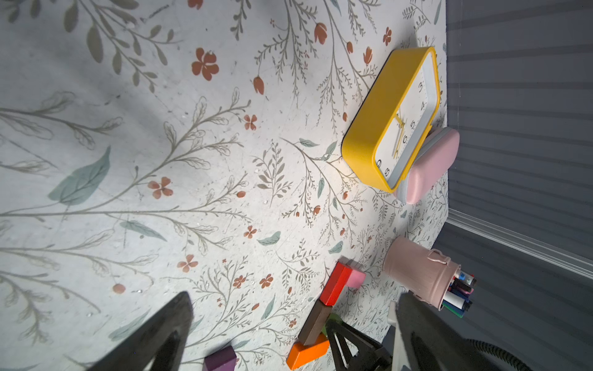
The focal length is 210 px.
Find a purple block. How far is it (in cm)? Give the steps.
Pixel: (215, 360)
Edge pixels: (205, 358), (236, 358)
Size in the image = 236 - 205 = 31 px
Physical size ≈ 3.0 cm
Distance from the camera = focal length * physical size / size in the image = 210 * 3.0 / 31 = 20.3 cm
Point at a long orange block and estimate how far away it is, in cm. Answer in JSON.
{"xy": [303, 354], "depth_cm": 30.4}
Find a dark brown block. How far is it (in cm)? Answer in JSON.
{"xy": [320, 312], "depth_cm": 30.1}
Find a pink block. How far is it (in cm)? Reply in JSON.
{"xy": [357, 276], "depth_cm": 34.2}
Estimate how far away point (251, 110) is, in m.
0.159
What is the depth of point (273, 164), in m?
0.187
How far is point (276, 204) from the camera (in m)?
0.203
